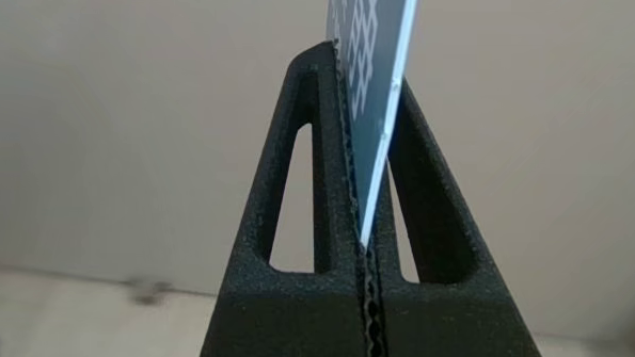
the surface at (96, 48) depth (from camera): 578 mm
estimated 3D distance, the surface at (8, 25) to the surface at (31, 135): 143 mm
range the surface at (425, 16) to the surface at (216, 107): 208 mm
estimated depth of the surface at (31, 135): 680 mm
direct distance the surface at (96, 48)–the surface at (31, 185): 242 mm
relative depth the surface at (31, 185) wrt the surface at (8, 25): 174 mm
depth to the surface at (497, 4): 485 mm
